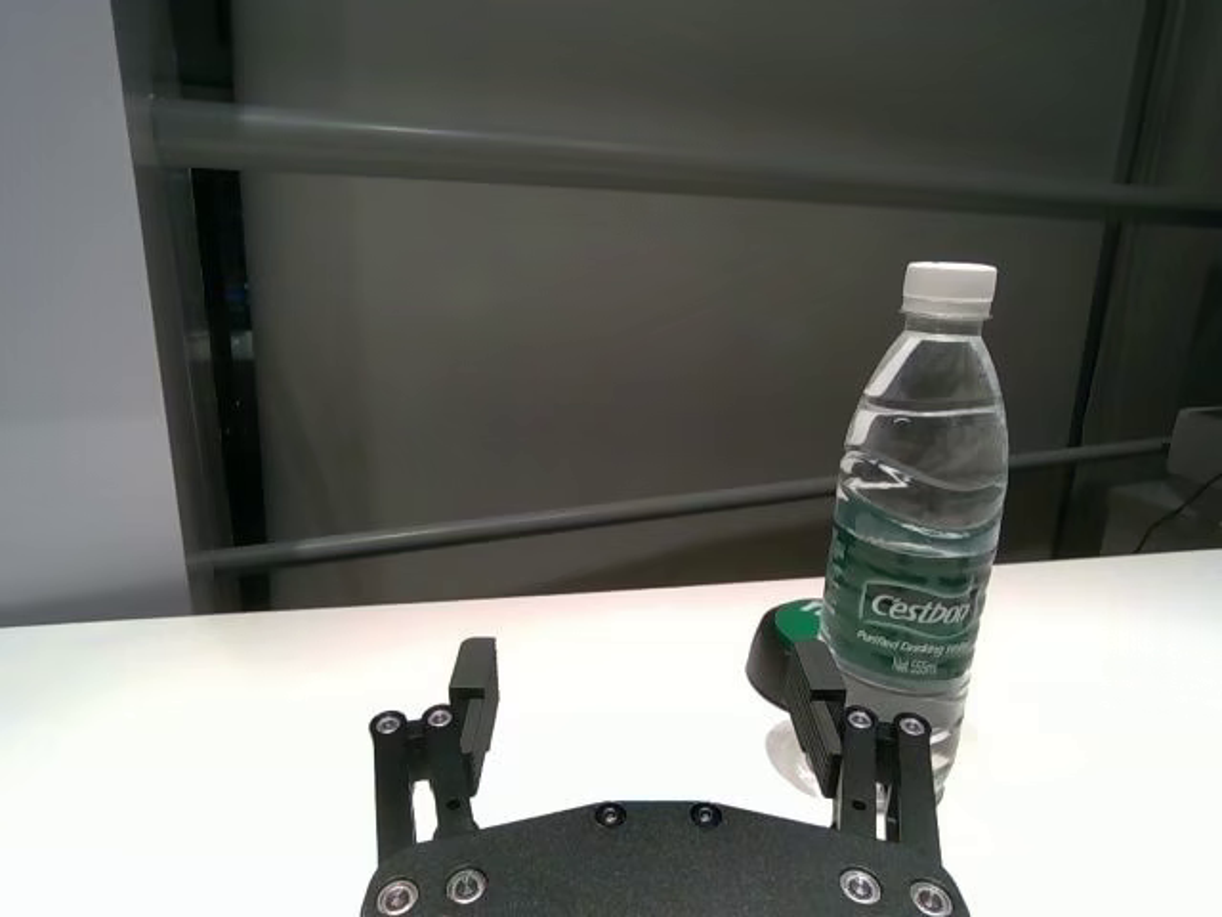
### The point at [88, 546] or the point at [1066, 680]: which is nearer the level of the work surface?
The point at [1066, 680].

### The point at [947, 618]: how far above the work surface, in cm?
9.5 cm.

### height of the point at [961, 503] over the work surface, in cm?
14.1 cm.

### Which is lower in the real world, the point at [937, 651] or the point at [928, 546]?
The point at [937, 651].

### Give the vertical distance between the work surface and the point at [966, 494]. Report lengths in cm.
14.5 cm.

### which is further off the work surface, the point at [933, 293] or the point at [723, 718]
The point at [933, 293].

